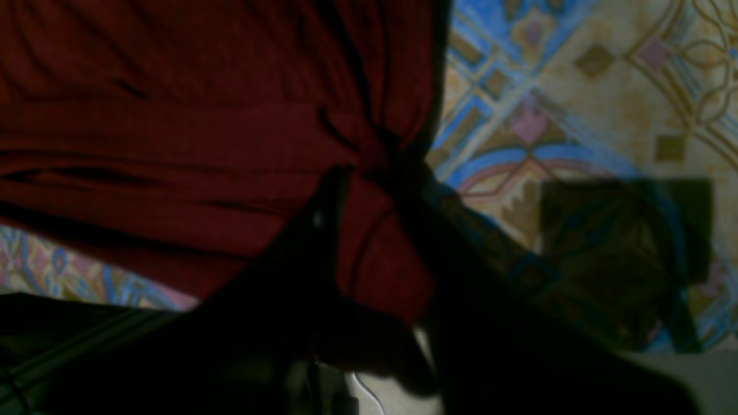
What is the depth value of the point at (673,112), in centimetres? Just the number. 8.3
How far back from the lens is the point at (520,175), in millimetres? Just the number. 95
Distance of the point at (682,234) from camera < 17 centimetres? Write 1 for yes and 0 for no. 1
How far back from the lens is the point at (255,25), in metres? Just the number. 0.099
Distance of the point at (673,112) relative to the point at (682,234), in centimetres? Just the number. 3.4
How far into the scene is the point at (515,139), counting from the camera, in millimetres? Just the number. 93
